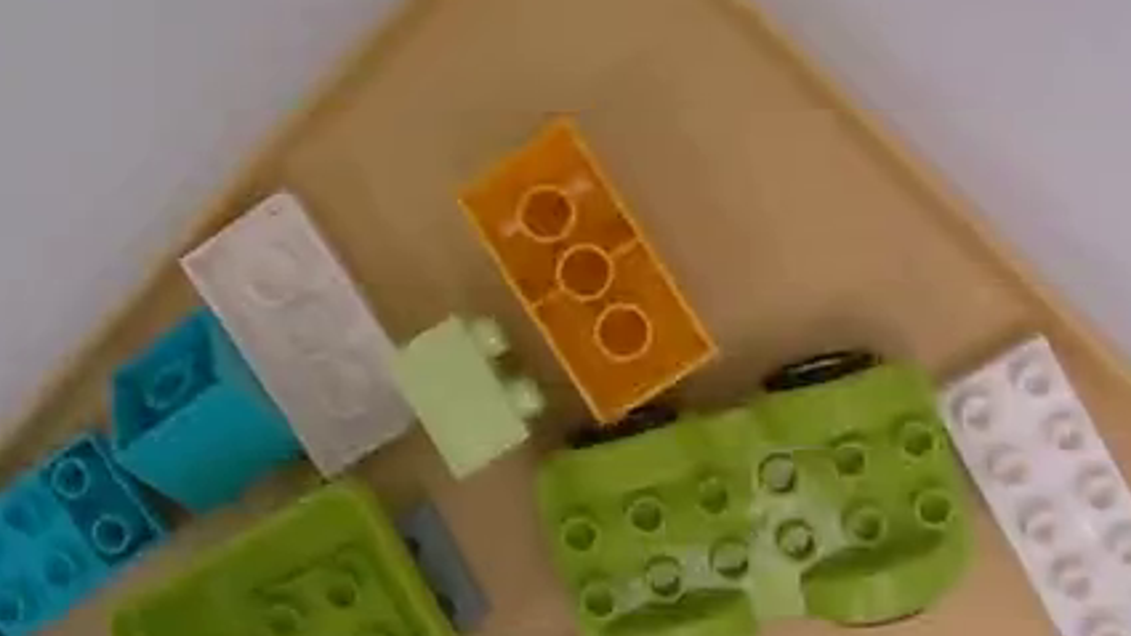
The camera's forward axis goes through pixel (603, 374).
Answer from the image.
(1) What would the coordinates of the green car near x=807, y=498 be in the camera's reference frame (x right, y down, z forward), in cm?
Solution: 4.7, 2.9, 24.0
